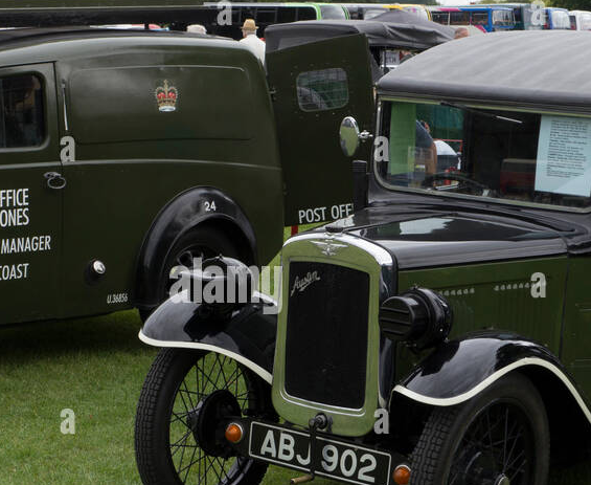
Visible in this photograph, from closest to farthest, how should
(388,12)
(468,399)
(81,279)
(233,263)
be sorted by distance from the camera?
(468,399)
(233,263)
(81,279)
(388,12)

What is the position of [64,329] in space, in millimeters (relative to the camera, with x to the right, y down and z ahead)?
(-1721, 644, 9588)

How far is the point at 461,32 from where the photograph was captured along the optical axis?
19.1m

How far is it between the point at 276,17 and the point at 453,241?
22.5m

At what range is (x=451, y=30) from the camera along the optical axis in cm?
1889

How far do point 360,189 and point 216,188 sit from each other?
2.89 metres

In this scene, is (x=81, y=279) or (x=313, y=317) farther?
(x=81, y=279)

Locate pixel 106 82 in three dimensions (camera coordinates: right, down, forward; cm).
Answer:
(-125, -105, 861)

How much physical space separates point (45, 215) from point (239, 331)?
291 centimetres

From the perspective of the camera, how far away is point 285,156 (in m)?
11.2

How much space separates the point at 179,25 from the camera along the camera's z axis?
9.35 m

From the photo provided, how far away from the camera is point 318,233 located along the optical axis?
5393mm

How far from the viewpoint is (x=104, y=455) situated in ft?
22.1

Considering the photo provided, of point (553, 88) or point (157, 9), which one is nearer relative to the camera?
point (553, 88)

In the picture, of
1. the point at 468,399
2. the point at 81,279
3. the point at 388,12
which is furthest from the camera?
the point at 388,12

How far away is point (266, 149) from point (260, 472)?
12.9 feet

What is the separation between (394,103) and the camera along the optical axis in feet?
21.2

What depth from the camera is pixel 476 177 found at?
6.13 metres

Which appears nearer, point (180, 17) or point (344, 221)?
point (344, 221)

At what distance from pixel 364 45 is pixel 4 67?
457 cm

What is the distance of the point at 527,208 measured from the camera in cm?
594

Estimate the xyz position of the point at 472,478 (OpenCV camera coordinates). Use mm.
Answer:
(702, 934, 5151)

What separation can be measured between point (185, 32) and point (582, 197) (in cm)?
438
